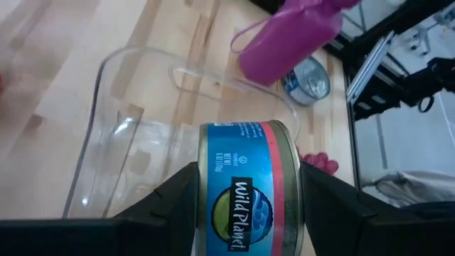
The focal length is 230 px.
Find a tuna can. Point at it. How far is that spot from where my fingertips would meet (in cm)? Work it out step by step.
Where the fingertips would meet: at (250, 170), depth ~ 11.0 cm
Tuna can: at (250, 213), depth ~ 9.1 cm
Ahead = object depth - fingertip depth = 9.1 - 11.0 = -1.9 cm
Right of the fingertips ~ -0.2 cm
Down from the fingertips ~ 1.4 cm
Straight-line distance = sqrt(ahead**2 + right**2 + down**2) = sqrt((-1.9)**2 + (-0.2)**2 + 1.4**2) = 2.4 cm
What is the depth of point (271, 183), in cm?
9.4
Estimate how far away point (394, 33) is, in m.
0.44
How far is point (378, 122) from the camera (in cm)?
217.3
